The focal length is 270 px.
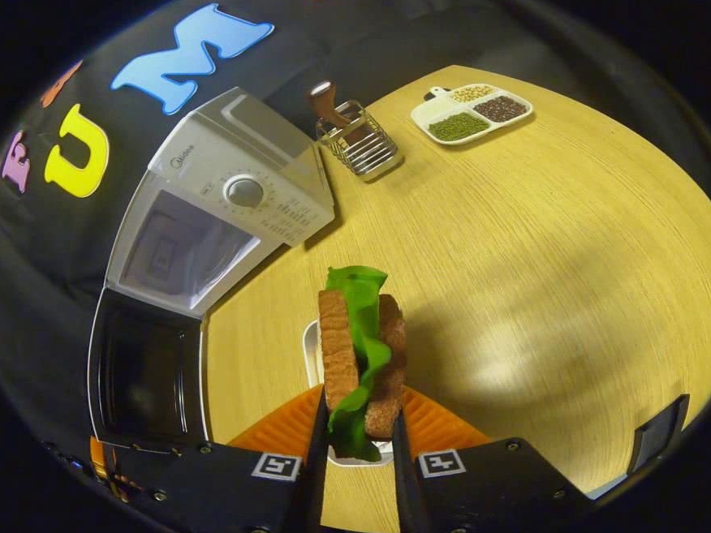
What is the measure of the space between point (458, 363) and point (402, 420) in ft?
0.335

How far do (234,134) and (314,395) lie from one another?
0.281 m

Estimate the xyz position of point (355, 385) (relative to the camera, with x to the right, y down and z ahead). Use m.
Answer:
(0.000, 0.060, 0.105)

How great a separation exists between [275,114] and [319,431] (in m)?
0.530

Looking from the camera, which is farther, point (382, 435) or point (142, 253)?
point (142, 253)

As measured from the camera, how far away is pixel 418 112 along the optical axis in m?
0.320

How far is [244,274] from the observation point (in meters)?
0.436

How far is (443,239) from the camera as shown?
0.236 metres

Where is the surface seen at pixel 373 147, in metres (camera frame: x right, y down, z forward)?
(0.023, -0.174, 0.301)

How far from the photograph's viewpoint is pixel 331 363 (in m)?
0.113

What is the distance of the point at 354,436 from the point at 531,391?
129mm

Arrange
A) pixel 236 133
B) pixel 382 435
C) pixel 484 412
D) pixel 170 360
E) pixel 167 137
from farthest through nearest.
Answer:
pixel 170 360
pixel 236 133
pixel 167 137
pixel 484 412
pixel 382 435

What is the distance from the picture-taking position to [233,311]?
443mm

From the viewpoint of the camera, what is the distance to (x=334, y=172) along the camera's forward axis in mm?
415

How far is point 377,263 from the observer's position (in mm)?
274

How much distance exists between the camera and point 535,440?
4.21 inches

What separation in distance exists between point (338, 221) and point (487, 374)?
0.278 metres

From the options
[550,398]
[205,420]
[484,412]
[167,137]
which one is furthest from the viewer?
[205,420]

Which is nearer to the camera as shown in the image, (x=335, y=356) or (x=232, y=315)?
(x=335, y=356)

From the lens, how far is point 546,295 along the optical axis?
155 mm

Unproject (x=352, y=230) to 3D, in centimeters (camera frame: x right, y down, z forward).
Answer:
(-0.4, -5.1, 32.3)

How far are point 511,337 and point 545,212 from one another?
0.125m

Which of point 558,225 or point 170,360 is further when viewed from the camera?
point 170,360
